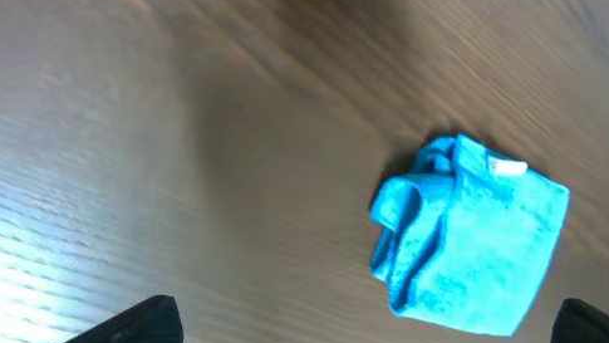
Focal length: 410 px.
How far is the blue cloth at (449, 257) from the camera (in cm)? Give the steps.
Actual size ≈ 13.6 cm
Edge pixels: (419, 318), (501, 155)
Size in the image = √((501 − 419)² + (318 − 155)²) = 182 px
Distance = focal length × actual size ÷ size in the image = 410 × 13.6 ÷ 182 = 30.6 cm
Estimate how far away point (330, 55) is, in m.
0.27
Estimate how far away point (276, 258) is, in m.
0.26
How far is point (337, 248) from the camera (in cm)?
28.0
